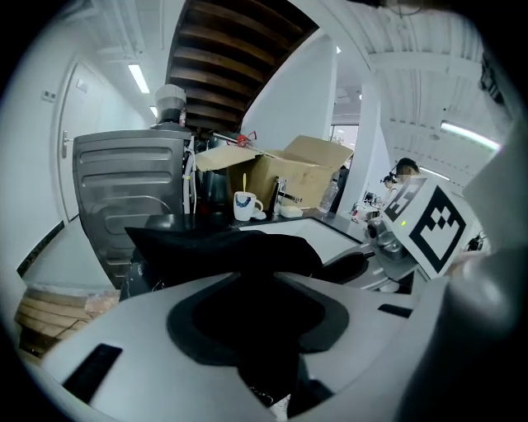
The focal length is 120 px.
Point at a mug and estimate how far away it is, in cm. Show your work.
Pixel: (244, 201)
Opposite edges: (248, 192), (248, 220)
Apparent span = 220 - 192 = 28 px
True span ~ 10.3 cm
Distance = focal length * true span / apparent span = 120 * 10.3 / 28 = 44.1 cm
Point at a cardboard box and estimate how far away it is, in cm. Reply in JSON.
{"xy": [301, 169], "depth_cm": 59.4}
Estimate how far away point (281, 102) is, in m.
1.280
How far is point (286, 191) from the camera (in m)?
0.620
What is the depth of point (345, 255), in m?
0.164
